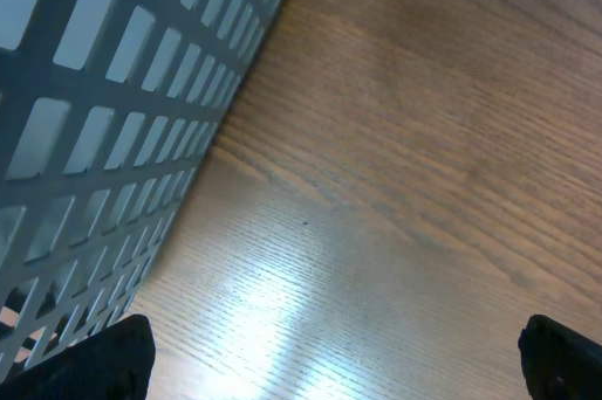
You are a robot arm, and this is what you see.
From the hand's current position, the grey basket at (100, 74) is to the left.
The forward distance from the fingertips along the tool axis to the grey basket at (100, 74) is 5.9 cm.
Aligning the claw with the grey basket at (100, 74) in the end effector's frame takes 7.5 cm left and 5.6 cm up.
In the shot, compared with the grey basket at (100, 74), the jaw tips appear lower.
